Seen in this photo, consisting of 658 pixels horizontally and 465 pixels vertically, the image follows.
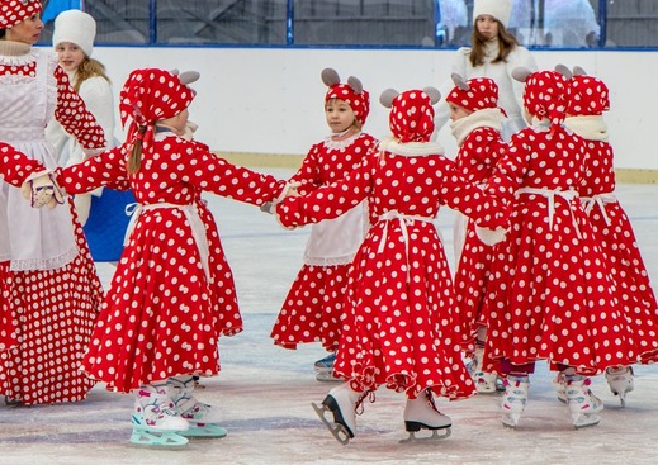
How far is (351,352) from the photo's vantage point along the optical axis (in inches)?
381

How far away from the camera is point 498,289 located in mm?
10500

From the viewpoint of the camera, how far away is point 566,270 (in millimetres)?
10265

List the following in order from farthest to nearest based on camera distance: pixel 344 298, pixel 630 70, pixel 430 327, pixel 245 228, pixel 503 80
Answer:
pixel 630 70
pixel 245 228
pixel 503 80
pixel 344 298
pixel 430 327

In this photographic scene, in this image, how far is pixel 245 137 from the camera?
103ft

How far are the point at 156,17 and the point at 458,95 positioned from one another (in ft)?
68.4

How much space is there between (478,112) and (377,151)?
3.91 feet

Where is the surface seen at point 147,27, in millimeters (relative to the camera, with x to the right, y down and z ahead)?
(-1659, -1879, 32117)

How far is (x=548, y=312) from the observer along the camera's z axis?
10166 mm

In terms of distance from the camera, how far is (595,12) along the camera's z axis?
93.6 ft

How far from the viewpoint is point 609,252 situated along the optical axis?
1074 cm

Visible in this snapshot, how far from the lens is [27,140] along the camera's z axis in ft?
35.0

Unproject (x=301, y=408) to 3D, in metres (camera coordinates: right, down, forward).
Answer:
(-0.09, 0.54, 10.80)

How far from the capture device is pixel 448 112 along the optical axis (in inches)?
517

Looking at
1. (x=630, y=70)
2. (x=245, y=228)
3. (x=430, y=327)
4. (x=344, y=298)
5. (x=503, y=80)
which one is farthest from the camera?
(x=630, y=70)

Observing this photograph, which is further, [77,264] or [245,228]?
[245,228]

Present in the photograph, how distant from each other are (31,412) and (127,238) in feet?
3.80

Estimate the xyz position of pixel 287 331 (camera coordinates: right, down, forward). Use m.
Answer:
(-0.14, 0.32, 11.48)

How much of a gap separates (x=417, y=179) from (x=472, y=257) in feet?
3.54

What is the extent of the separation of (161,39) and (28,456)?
22.8 metres

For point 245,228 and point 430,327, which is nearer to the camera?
point 430,327

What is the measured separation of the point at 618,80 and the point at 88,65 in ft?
50.7

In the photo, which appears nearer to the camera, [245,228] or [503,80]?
[503,80]
